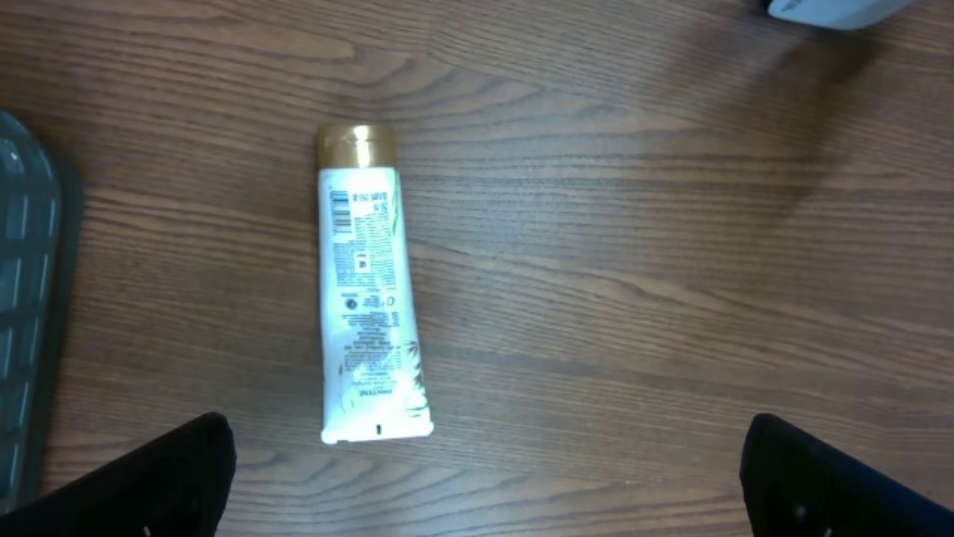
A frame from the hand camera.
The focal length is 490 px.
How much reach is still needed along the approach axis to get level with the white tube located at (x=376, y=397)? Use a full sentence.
The fingertips would draw even with the white tube located at (x=376, y=397) after a forward move of 183mm.
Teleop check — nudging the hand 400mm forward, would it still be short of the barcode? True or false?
False
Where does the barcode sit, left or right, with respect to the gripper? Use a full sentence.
Relative to the end effector, the barcode falls on the left.
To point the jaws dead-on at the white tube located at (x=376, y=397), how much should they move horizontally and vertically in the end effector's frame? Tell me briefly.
The gripper should go 68mm to the left and 147mm down.
